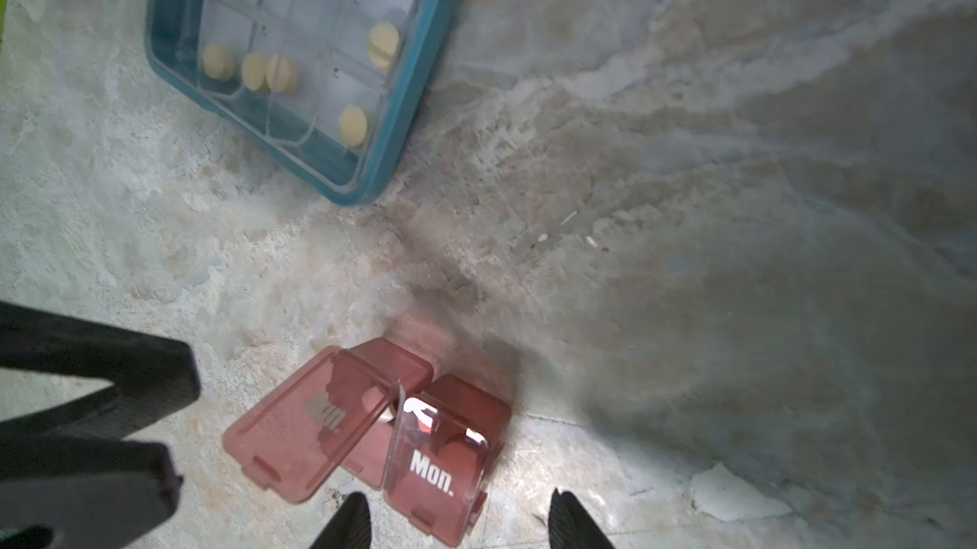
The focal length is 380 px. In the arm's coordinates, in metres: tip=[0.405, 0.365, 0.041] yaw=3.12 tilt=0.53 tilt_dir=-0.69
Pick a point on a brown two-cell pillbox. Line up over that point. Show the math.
Brown two-cell pillbox: at (417, 430)
Where the gripper would land: (462, 495)
Error right in the image: about -0.013 m
Error up in the image: about 0.015 m
Image right, in the arm's axes = (cos(yaw), sin(yaw)) = (cos(3.12), sin(3.12)) = (-1.000, 0.022)
Image up, in the arm's axes = (-sin(yaw), cos(yaw)) = (-0.022, -1.000)
Move = error right * image right + error up * image up = -0.013 * (-1.000, 0.022) + 0.015 * (-0.022, -1.000) = (0.013, -0.015) m
Target = tip + move = (0.405, 0.365) + (0.013, -0.015) = (0.418, 0.350) m
Length of the move = sqrt(0.013^2 + (-0.015)^2) = 0.01985 m
Already lined up (within 0.02 m)? 0.01985 < 0.02, so yes
